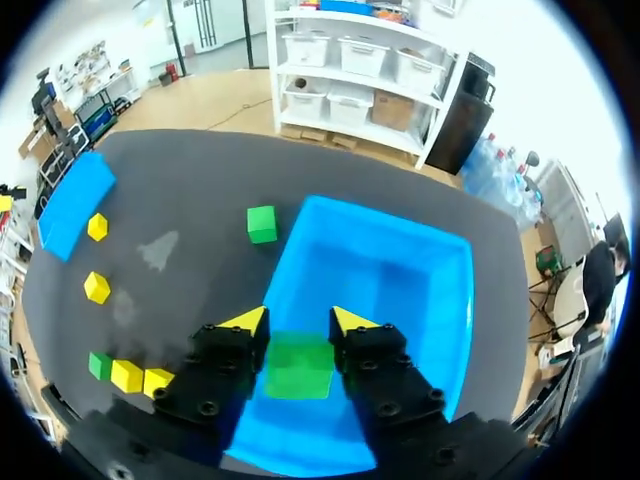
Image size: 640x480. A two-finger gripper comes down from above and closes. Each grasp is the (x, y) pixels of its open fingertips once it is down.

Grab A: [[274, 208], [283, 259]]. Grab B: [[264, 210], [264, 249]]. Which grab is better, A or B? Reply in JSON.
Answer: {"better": "B", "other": "blocked"}

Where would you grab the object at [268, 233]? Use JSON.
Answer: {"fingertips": [[243, 236], [284, 223]]}

